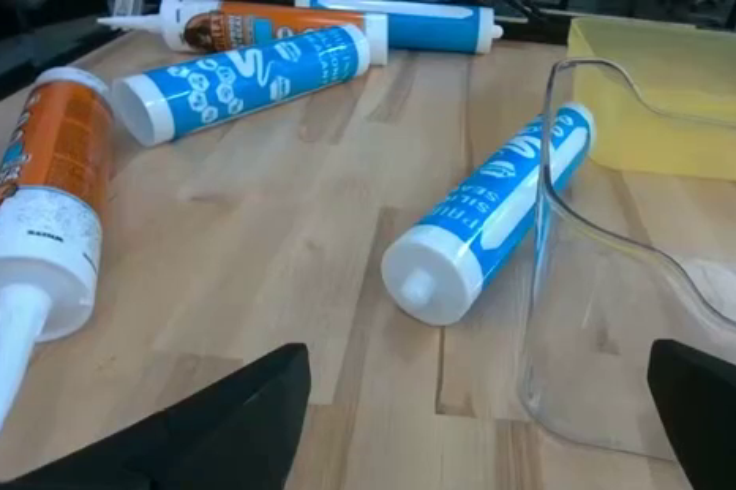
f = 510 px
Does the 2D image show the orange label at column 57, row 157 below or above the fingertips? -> Above.
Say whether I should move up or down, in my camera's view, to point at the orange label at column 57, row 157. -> Up.
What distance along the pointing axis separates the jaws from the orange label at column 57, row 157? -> 6.9 inches.
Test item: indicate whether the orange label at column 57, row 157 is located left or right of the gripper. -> Left.
